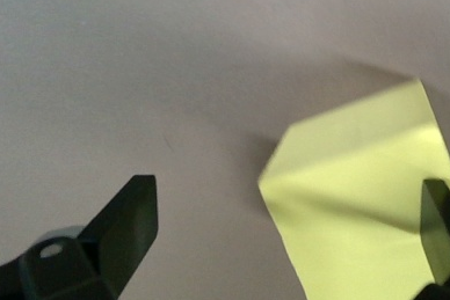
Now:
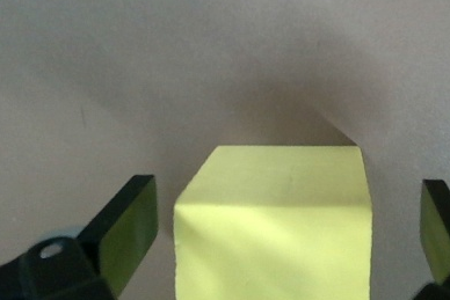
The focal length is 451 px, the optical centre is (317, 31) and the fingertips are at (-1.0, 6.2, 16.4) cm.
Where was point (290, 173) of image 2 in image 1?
[356, 123]
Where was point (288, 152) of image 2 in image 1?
[352, 106]
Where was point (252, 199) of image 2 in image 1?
[324, 158]
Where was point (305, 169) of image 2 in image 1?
[369, 115]
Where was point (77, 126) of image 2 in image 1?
[166, 152]
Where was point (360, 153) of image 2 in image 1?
[420, 83]
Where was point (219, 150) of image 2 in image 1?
[291, 127]
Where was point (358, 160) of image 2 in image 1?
[419, 89]
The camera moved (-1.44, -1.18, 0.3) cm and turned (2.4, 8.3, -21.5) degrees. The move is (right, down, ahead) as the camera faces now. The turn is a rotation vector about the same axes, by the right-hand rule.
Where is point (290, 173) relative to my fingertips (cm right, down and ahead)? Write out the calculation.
Match in image 1: (356, 123)
Lens distortion: small
With the camera's turn undone = (356, 123) rotated by (-2.4, -8.3, 21.5) degrees = (252, 139)
Parallax in x = 252 - 290 = -38 px
Pixels from centre = 252 - 317 = -65 px
Depth = (focal length × move right - pixels from centre × move ahead) / parallax = (451 × (-1.44) - (-65) × 0.3) / (-38) = (-649.44 - (-19.5)) / (-38) = -629.94 / (-38) = 16.6 cm
Right of the camera = (x - centre x) × depth / focal length = (290 - 317) × 16.6 / 451 = -1.0 cm
Down from the camera = (y - centre y) × depth / focal length = (173 - 31) × 16.6 / 451 = 5.2 cm
Offset = (right, down, depth) - fingertips = (-1.0, 5.2, 16.6) - (-1.0, 6.2, 16.4) = (0.0, -1.0, 0.2) cm
Between the fingers? yes
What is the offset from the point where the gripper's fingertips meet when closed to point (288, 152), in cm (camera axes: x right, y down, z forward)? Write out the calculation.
Match in image 1: (352, 106)
Lens distortion: small
With the camera's turn undone = (352, 106) rotated by (-2.4, -8.3, 21.5) degrees = (254, 121)
Parallax in x = 254 - 288 = -34 px
Pixels from centre = 254 - 317 = -63 px
Depth = (focal length × move right - pixels from centre × move ahead) / parallax = (451 × (-1.44) - (-63) × 0.3) / (-34) = (-649.44 - (-18.9)) / (-34) = -630.54 / (-34) = 18.5 cm
Right of the camera = (x - centre x) × depth / focal length = (288 - 317) × 18.5 / 451 = -1.2 cm
Down from the camera = (y - centre y) × depth / focal length = (152 - 31) × 18.5 / 451 = 5.0 cm
Offset = (right, down, depth) - fingertips = (-1.2, 5.0, 18.5) - (-1.0, 6.2, 16.4) = (-0.2, -1.2, 2.1) cm
Between the fingers? no
